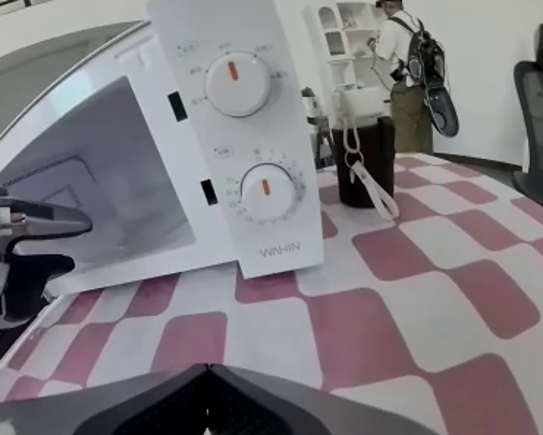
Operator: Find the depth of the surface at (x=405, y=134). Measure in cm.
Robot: ~222.2 cm
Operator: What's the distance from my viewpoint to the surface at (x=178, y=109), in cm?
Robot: ~16.3 cm
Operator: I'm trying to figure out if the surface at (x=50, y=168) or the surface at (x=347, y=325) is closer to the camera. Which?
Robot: the surface at (x=347, y=325)
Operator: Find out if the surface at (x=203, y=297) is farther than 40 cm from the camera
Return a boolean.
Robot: false
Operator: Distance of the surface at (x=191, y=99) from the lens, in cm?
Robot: ~13.6 cm
